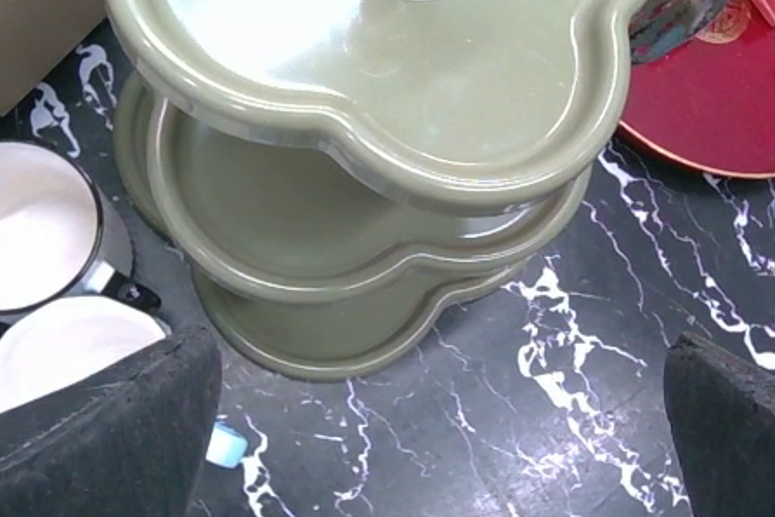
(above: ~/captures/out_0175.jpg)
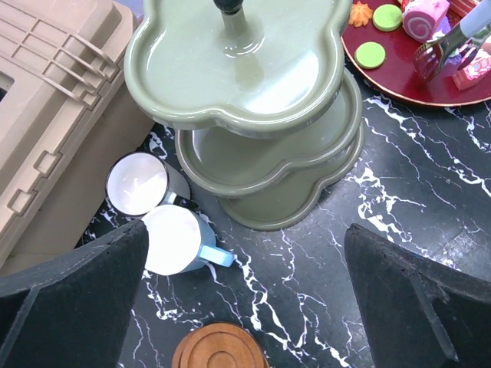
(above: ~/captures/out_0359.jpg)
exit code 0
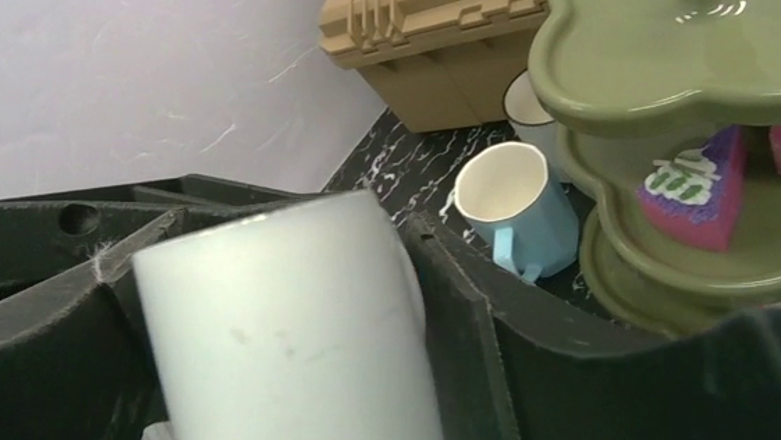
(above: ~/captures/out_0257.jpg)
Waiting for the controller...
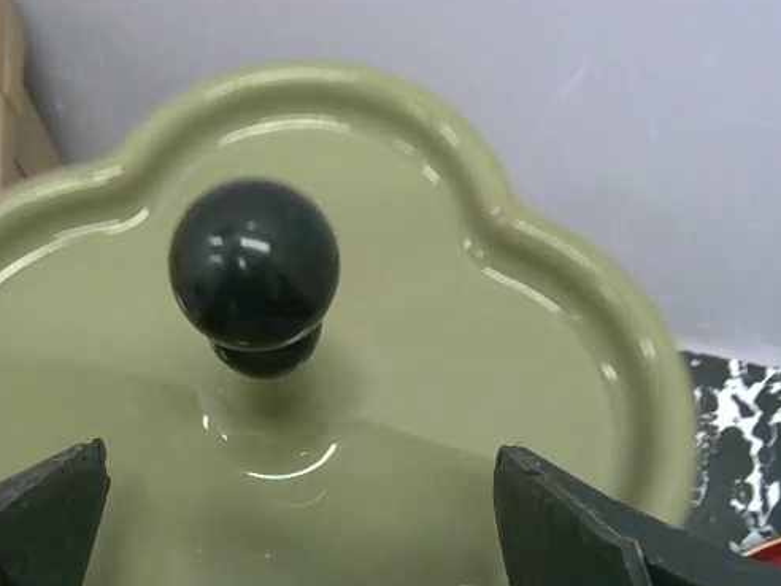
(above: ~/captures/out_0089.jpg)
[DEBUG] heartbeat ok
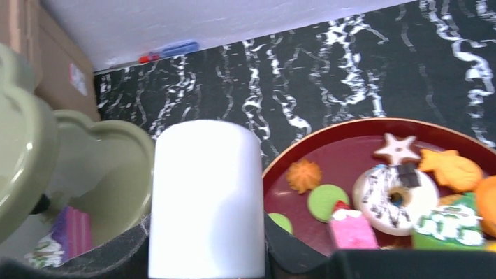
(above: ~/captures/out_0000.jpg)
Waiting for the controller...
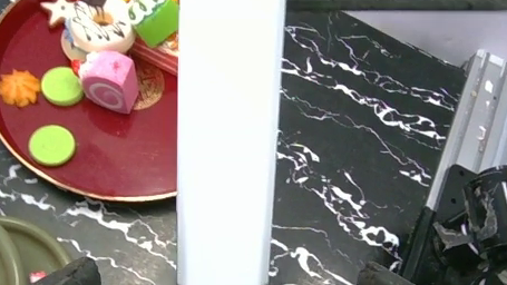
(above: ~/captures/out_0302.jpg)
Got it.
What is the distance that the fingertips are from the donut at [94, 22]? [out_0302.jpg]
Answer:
I'd put it at 41.1 centimeters.
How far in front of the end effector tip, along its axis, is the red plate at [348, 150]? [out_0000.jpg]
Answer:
17.4 centimeters forward.
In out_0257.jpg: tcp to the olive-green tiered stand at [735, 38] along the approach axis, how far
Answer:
About 14.1 centimeters.
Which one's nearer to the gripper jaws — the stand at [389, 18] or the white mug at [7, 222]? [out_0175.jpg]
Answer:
The closer one is the stand.
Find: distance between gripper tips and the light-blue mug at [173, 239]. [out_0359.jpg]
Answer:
About 25.7 centimeters straight-line.
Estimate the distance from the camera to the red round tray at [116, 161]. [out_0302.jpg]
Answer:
About 49.8 centimeters.
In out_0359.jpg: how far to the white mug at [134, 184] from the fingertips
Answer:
Around 31.7 centimeters, I'd say.
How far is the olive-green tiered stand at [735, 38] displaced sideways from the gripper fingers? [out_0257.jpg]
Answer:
20.6 centimeters to the right or so.
